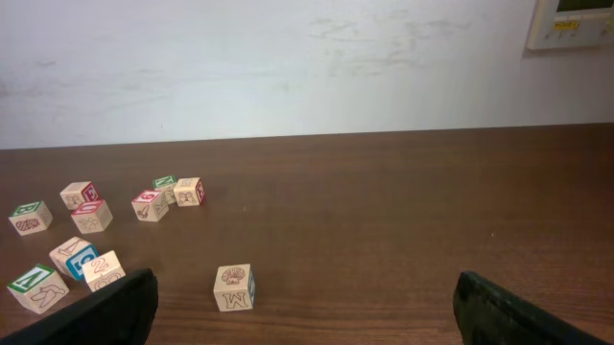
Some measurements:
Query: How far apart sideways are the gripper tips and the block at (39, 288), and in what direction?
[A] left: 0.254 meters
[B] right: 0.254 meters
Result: A
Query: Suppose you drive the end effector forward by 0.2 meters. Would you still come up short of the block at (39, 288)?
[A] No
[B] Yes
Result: A
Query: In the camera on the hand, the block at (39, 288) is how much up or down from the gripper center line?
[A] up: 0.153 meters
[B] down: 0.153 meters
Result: B
